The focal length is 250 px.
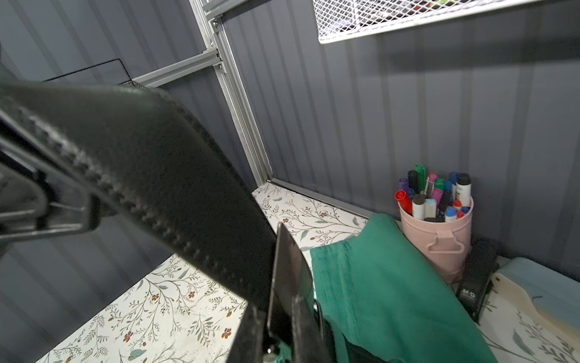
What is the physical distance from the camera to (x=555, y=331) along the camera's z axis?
0.31 metres

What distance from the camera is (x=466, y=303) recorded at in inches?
13.39

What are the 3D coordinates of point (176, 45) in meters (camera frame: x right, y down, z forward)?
(-0.274, -0.305, 0.581)

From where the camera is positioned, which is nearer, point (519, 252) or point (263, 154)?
point (519, 252)

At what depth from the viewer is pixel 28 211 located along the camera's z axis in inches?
2.64

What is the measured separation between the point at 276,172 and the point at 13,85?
0.78 m

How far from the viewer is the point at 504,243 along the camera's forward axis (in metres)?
0.41

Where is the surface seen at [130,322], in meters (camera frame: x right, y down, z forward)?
(-0.310, 0.252, 0.495)

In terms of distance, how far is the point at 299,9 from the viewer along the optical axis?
0.46 m

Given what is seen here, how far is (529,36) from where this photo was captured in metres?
0.28

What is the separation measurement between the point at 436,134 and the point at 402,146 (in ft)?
0.20

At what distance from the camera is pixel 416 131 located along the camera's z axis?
16.62 inches

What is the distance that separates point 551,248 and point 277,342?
478 mm

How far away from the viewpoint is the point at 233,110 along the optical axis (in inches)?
28.34

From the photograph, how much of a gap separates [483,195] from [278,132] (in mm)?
473

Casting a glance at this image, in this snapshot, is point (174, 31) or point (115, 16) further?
point (174, 31)

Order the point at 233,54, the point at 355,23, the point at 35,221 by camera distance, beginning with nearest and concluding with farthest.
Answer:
the point at 35,221 < the point at 355,23 < the point at 233,54

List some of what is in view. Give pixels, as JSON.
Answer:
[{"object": "strap", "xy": [150, 186]}]
